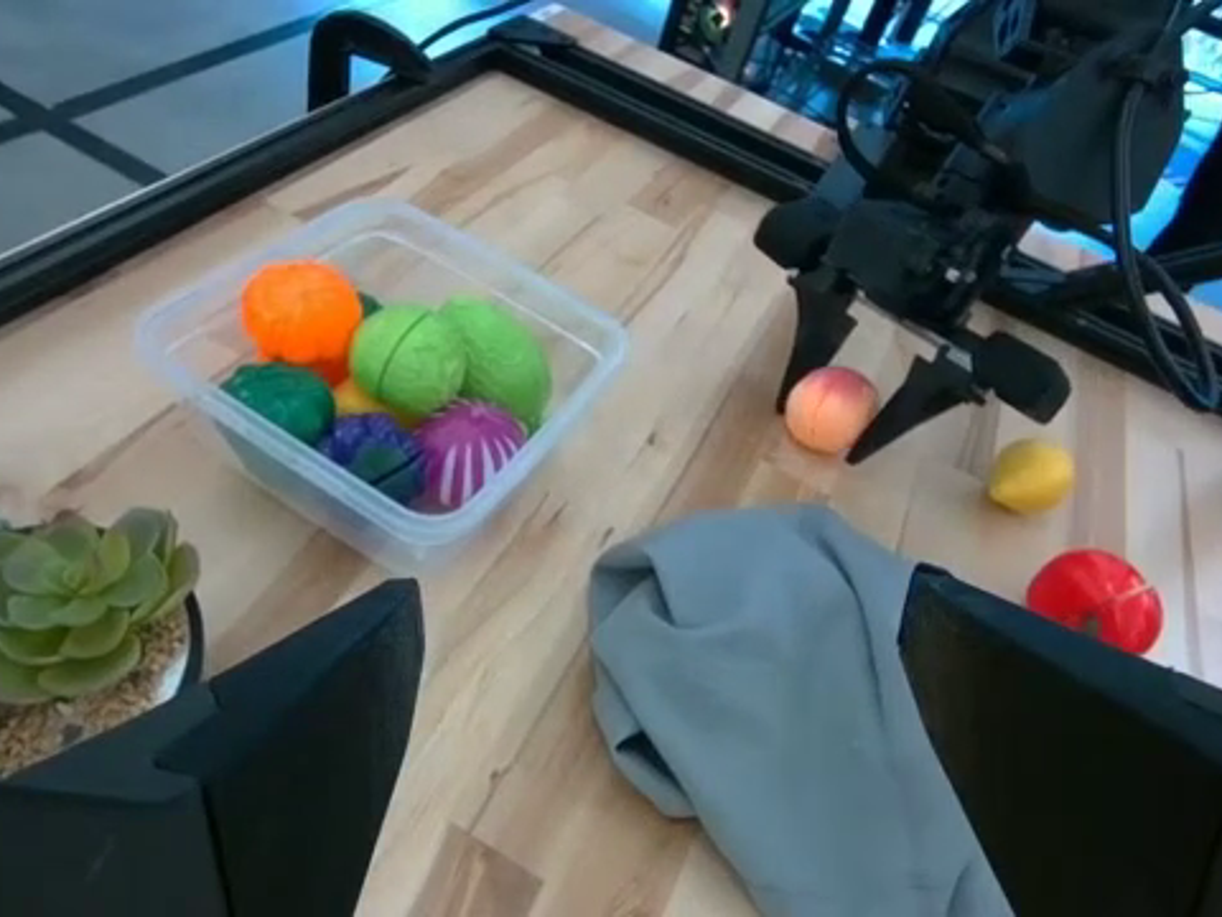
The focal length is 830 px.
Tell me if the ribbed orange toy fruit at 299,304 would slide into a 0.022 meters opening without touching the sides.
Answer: No.
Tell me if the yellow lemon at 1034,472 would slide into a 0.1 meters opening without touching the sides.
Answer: Yes.
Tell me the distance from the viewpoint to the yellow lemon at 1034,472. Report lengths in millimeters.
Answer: 474 millimeters.
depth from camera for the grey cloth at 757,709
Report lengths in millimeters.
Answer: 320 millimeters.
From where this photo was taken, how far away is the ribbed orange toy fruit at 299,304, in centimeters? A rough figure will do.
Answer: 36 centimeters.
